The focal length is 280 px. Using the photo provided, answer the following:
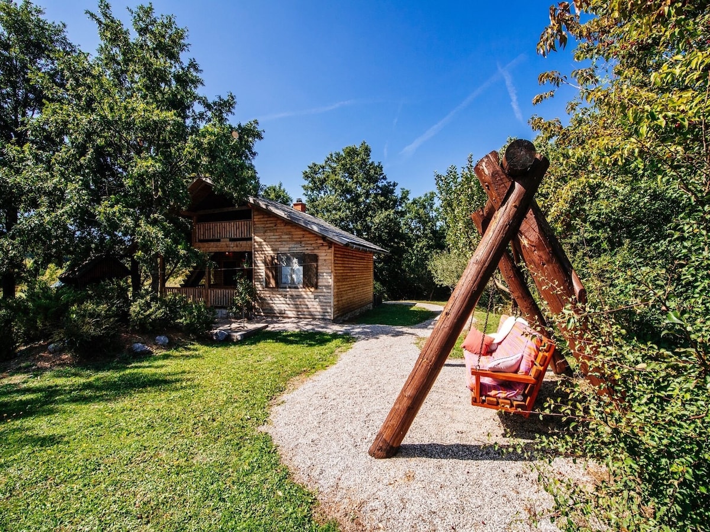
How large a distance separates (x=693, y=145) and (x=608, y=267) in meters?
1.67

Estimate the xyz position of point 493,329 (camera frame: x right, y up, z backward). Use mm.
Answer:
(4754, -2189, -9711)

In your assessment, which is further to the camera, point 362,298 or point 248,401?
point 362,298

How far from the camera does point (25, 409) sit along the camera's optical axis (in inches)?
177

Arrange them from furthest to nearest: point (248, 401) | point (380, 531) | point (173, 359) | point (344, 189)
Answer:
point (344, 189) → point (173, 359) → point (248, 401) → point (380, 531)

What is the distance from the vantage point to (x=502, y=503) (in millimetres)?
2512

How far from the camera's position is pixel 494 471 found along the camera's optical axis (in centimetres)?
292

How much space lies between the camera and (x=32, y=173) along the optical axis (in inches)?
333

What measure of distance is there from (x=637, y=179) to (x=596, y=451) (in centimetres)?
490

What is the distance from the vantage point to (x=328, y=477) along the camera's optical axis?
114 inches

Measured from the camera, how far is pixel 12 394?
5102 millimetres

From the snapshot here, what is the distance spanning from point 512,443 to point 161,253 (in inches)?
390

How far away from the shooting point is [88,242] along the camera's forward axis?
9.11 meters

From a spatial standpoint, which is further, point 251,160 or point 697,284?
point 251,160

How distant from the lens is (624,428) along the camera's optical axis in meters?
1.61

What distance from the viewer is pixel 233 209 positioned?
12.7m

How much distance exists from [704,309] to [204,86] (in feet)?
54.9

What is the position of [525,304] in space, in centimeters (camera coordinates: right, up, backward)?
(275, -63, -456)

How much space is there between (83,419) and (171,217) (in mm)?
8704

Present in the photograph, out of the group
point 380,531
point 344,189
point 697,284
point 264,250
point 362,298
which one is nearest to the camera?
point 380,531

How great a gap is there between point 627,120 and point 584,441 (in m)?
3.48

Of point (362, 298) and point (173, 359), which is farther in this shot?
point (362, 298)

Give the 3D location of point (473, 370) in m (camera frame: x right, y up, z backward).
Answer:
(1.42, -1.25, -3.38)
